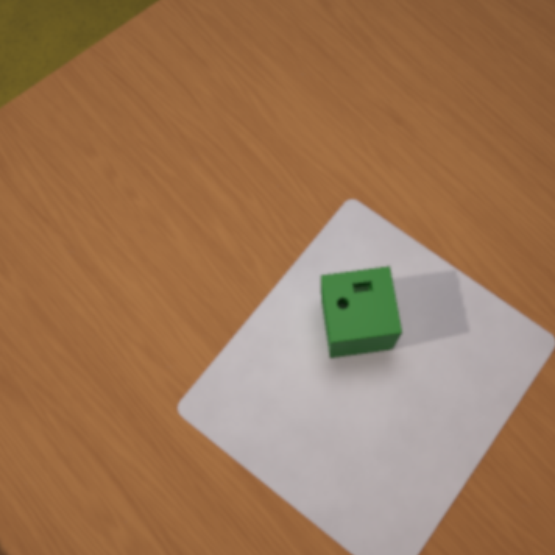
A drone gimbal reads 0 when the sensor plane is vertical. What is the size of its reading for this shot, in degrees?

70 deg

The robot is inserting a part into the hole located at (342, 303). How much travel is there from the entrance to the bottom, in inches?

0.9 inches

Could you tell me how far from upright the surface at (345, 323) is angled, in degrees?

90 deg

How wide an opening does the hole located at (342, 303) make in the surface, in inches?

0.5 inches

